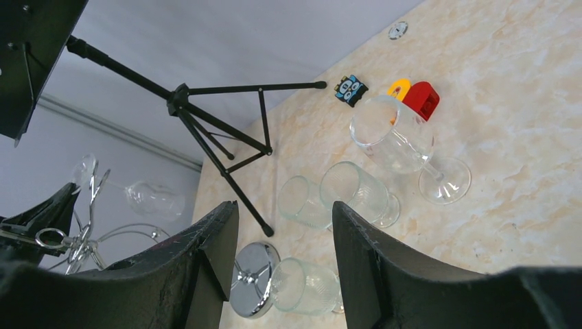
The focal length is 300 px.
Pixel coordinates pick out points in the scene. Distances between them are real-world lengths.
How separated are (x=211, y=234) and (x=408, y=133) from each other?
241 millimetres

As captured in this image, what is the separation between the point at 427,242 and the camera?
0.389 meters

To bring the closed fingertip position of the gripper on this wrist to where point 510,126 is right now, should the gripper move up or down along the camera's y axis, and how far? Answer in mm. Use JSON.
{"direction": "up", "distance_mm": 71}

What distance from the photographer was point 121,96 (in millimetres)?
808

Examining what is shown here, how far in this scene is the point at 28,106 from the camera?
46.6cm

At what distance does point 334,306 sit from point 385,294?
0.388 meters

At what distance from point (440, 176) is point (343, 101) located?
269 mm

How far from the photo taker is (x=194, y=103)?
82.2 cm

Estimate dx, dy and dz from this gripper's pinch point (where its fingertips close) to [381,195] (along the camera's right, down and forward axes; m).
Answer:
(0.124, 0.017, 0.245)

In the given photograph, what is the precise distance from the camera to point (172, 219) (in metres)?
0.927

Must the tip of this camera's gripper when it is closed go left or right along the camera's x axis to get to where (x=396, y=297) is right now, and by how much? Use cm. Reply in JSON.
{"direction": "right", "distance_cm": 2.6}

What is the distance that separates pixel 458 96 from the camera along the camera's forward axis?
1.440 feet

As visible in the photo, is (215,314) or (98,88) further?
(98,88)

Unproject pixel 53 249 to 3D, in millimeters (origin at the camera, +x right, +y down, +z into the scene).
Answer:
(-331, 116, 407)

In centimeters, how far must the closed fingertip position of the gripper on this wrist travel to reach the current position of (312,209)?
28.5

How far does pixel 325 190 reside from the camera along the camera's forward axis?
40.2 centimetres

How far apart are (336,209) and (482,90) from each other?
39.8 cm

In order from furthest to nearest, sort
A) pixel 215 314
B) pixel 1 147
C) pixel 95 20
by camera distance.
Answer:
pixel 1 147
pixel 95 20
pixel 215 314

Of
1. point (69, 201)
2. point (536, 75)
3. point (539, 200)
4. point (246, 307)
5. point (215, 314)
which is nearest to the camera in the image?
point (215, 314)

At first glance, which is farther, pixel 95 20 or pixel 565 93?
pixel 95 20

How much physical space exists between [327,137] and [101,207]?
2.126 ft

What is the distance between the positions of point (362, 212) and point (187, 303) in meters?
0.322

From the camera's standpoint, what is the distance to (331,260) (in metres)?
0.488

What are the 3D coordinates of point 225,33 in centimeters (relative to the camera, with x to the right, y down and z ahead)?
(-14.4, -29.0, 64.6)

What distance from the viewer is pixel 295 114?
2.405 feet

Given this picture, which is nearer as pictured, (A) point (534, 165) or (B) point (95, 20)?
(A) point (534, 165)

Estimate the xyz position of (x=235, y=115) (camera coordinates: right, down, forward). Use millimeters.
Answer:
(-163, -148, 861)
